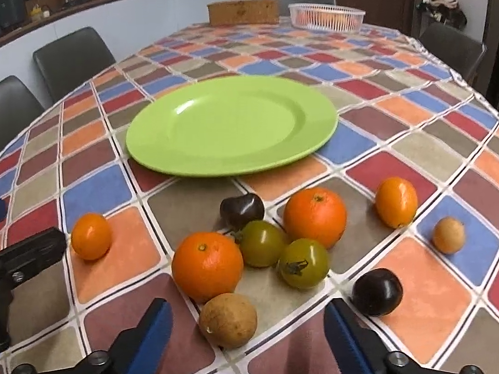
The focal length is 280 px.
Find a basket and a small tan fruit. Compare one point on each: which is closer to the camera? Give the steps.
Basket: at (313, 17), depth ≈ 71.0 cm
Small tan fruit: at (227, 320), depth ≈ 12.8 cm
Comparison: 12.8 < 71.0
Closer: small tan fruit
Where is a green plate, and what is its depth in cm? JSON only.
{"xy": [232, 124], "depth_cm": 28.6}
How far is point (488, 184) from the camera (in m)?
0.213
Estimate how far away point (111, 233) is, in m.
0.188
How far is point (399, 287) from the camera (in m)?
0.135
